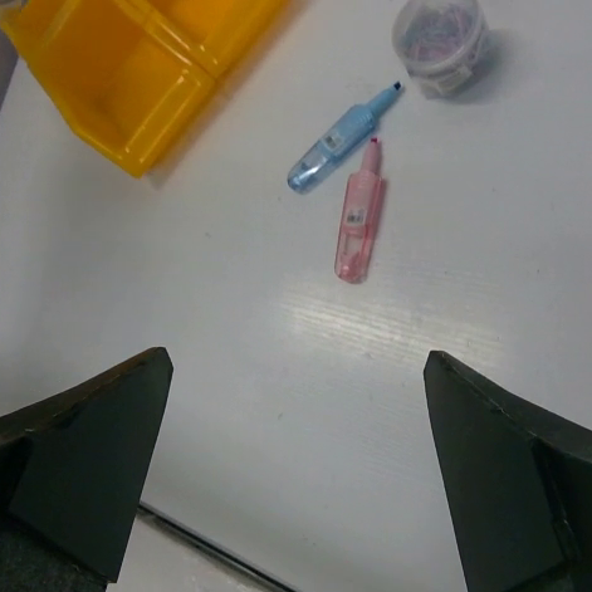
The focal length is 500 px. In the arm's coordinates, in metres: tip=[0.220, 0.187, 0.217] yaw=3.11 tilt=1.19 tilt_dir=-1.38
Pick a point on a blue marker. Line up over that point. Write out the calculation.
Blue marker: pixel (357, 125)
Where the gripper would land: (456, 398)
Offset right in the image ≈ -0.058 m
Offset up in the image ≈ 0.209 m
Image right, in the arm's axes = (cos(yaw), sin(yaw)) = (cos(3.11), sin(3.11)) = (-1.000, 0.032)
Image up, in the arm's axes = (-sin(yaw), cos(yaw)) = (-0.032, -1.000)
Move = offset right × image right + offset up × image up = -0.058 × (-1.000, 0.032) + 0.209 × (-0.032, -1.000) = (0.051, -0.211) m
Goal = tip + move = (0.220, 0.187) + (0.051, -0.211) = (0.271, -0.024) m
Distance to move = √(0.051² + (-0.211)²) = 0.217 m
Lined up before the move (within 0.02 m)? 0.217 ≥ 0.02, so no
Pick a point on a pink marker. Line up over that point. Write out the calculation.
Pink marker: pixel (366, 185)
Where the gripper would land: (456, 398)
Offset right in the image ≈ -0.052 m
Offset up in the image ≈ 0.156 m
Image right, in the arm's axes = (cos(yaw), sin(yaw)) = (cos(3.11), sin(3.11)) = (-1.000, 0.032)
Image up, in the arm's axes = (-sin(yaw), cos(yaw)) = (-0.032, -1.000)
Move = offset right × image right + offset up × image up = -0.052 × (-1.000, 0.032) + 0.156 × (-0.032, -1.000) = (0.047, -0.158) m
Goal = tip + move = (0.220, 0.187) + (0.047, -0.158) = (0.267, 0.029) m
Distance to move = √(0.047² + (-0.158)²) = 0.165 m
Lined up before the move (within 0.02 m)? 0.165 ≥ 0.02, so no
